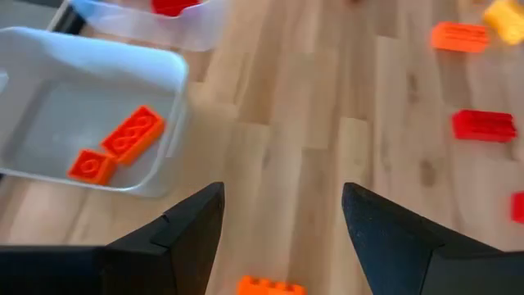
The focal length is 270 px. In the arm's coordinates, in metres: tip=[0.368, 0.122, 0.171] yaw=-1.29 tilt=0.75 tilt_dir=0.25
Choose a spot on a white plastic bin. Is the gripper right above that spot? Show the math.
White plastic bin: pixel (190, 31)
Spot straight below the gripper: (268, 236)
Gap right in the picture ≈ -0.097 m
Gap up in the picture ≈ 0.236 m
Picture right, in the arm's axes = (cos(yaw), sin(yaw)) = (cos(-1.29), sin(-1.29)) = (0.277, -0.961)
Picture up, in the arm's axes = (-sin(yaw), cos(yaw)) = (0.961, 0.277)
Move = gap right × picture right + gap up × picture up = -0.097 × (0.277, -0.961) + 0.236 × (0.961, 0.277) = (0.200, 0.159) m
Goal = tip + move = (0.368, 0.122) + (0.200, 0.159) = (0.568, 0.281) m
Distance to move = √(0.200² + 0.159²) = 0.256 m
Lined up (within 0.02 m)? 0.256 ≥ 0.02, so no
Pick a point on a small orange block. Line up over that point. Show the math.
Small orange block: pixel (92, 170)
Spot straight below the gripper: (268, 236)
Gap right in the picture ≈ -0.182 m
Gap up in the picture ≈ 0.060 m
Picture right, in the arm's axes = (cos(yaw), sin(yaw)) = (cos(-1.29), sin(-1.29)) = (0.277, -0.961)
Picture up, in the arm's axes = (-sin(yaw), cos(yaw)) = (0.961, 0.277)
Move = gap right × picture right + gap up × picture up = -0.182 × (0.277, -0.961) + 0.060 × (0.961, 0.277) = (0.007, 0.192) m
Goal = tip + move = (0.368, 0.122) + (0.007, 0.192) = (0.375, 0.314) m
Distance to move = √(0.007² + 0.192²) = 0.192 m
Lined up to begin with (within 0.02 m)? 0.192 ≥ 0.02, so no
